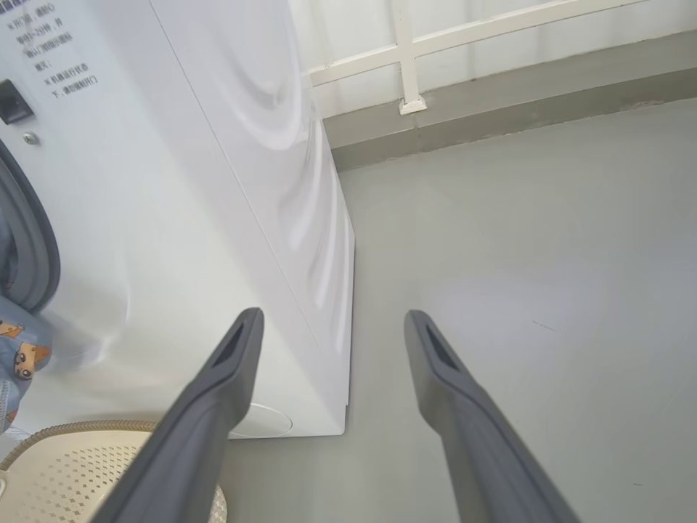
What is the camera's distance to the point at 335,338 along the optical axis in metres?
0.45

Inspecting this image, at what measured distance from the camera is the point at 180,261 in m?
0.24

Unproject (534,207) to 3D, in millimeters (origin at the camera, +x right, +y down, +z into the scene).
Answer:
(341, -99, 675)

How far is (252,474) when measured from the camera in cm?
42.8

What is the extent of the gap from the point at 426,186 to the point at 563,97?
1.243ft

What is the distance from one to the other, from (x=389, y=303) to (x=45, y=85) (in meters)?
0.50

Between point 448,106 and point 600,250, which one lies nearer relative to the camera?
point 600,250

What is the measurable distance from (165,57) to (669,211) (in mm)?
728

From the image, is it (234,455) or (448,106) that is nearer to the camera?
(234,455)

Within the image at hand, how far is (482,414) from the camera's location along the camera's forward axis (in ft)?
0.23

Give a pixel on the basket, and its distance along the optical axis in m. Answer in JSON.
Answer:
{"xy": [75, 429], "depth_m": 0.389}

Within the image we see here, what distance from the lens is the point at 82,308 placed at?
306 millimetres

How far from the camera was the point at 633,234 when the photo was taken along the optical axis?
0.57 meters

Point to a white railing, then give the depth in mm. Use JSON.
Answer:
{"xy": [410, 65], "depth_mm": 849}

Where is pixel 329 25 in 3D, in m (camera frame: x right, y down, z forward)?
(-0.045, -0.560, 0.830)

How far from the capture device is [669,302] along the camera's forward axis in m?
0.47

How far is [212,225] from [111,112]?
0.08 meters

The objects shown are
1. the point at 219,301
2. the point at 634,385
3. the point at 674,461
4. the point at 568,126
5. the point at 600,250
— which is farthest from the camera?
the point at 568,126

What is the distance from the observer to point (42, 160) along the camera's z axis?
0.21 meters
